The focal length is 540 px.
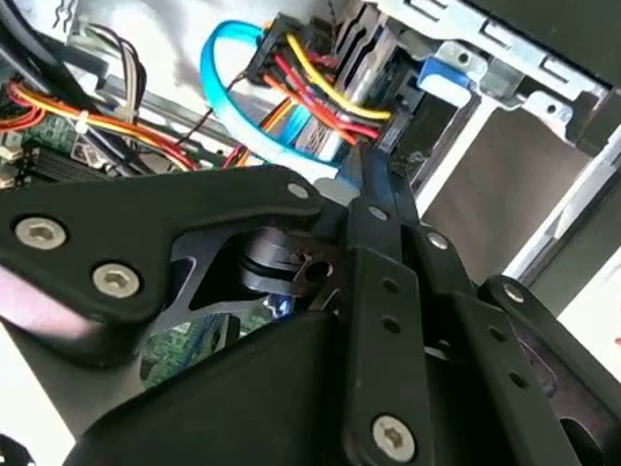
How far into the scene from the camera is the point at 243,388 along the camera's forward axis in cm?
7.1

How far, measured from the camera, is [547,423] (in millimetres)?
75

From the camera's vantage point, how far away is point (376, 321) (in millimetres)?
82

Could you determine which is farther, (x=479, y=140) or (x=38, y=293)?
(x=479, y=140)

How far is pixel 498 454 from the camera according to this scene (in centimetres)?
7.2

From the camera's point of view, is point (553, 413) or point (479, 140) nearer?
point (553, 413)

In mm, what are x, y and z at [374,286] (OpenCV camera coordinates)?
(11, 9, 91)

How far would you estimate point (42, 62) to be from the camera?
0.219 metres

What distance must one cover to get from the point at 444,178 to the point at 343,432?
142 millimetres

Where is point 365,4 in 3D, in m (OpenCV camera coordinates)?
(0.026, -0.110, 0.252)

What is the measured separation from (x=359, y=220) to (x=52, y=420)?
76mm

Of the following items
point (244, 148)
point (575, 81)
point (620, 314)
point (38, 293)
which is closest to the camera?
point (38, 293)

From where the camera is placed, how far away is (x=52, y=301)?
0.068 metres

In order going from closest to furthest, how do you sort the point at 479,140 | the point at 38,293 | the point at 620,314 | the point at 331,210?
1. the point at 38,293
2. the point at 331,210
3. the point at 479,140
4. the point at 620,314

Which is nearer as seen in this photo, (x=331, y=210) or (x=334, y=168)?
(x=331, y=210)

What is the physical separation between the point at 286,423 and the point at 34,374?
0.032 metres

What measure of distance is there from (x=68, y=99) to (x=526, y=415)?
22.1cm

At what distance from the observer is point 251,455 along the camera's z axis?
0.063 metres

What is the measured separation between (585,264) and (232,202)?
0.468 feet

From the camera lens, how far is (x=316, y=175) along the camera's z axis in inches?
6.96

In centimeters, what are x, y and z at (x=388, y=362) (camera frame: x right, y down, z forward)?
(1.1, 1.8, 7.5)

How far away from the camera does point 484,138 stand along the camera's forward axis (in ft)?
0.970

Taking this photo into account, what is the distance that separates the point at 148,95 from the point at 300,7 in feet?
0.352
